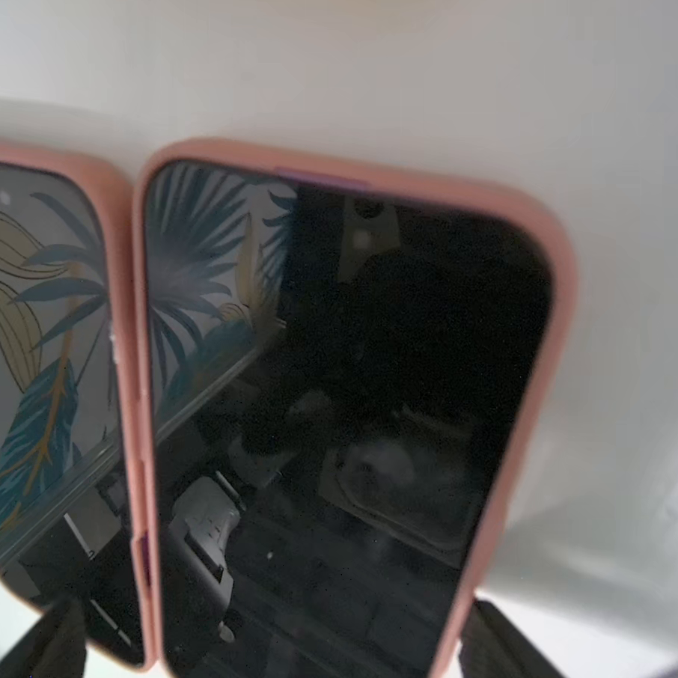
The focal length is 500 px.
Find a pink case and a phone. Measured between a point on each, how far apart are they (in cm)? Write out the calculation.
Pink case: pixel (537, 225), depth: about 7.1 cm
Phone: pixel (352, 300), depth: about 8.0 cm
Difference across the image: about 2.6 cm
Depth difference = 8.0 - 7.1 = 0.9 cm
Distance = sqrt(difference across the image^2 + depth difference^2) = sqrt(2.6^2 + 0.9^2) = 2.8 cm
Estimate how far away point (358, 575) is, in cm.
10.3
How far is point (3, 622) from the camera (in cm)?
22.1
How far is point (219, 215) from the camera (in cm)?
8.5
